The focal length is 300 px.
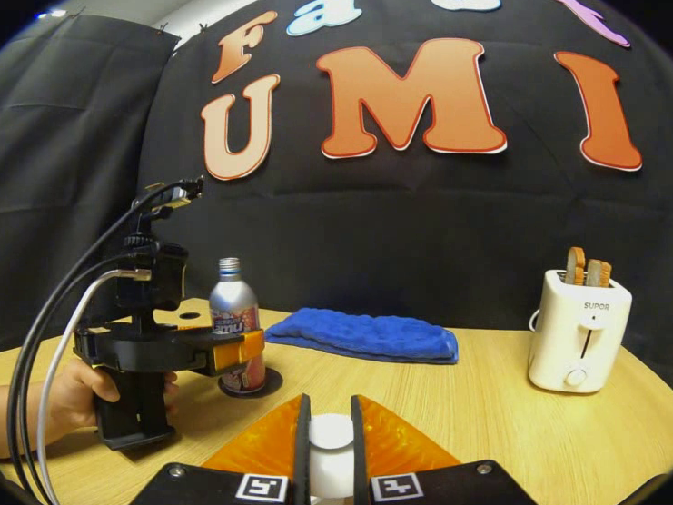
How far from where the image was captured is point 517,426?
0.216 m

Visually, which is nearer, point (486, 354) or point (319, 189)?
point (486, 354)

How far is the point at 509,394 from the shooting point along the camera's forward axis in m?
0.285

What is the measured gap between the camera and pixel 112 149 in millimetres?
732

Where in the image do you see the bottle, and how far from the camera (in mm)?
(235, 324), 306 mm

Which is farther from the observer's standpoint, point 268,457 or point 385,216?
point 385,216

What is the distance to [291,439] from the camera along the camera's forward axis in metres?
0.096

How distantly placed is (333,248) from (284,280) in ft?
0.517

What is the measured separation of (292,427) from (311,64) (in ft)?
2.595

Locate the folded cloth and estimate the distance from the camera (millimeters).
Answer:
(365, 335), 475 millimeters

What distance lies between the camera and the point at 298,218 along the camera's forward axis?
64.6cm

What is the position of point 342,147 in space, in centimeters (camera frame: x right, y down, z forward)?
(1.5, -25.2, 57.9)

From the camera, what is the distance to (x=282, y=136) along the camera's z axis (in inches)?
25.38

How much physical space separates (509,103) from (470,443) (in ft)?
1.908

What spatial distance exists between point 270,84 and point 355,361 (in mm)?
778

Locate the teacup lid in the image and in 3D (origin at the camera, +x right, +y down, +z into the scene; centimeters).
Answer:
[331, 430], at (-0.1, 9.1, 10.9)

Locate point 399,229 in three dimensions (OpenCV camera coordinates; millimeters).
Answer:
(121, -52, 552)

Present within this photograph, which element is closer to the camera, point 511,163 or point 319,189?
point 511,163

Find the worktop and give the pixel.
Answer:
(515, 419)

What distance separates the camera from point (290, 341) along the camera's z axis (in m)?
0.494

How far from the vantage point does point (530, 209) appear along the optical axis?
1.383 ft
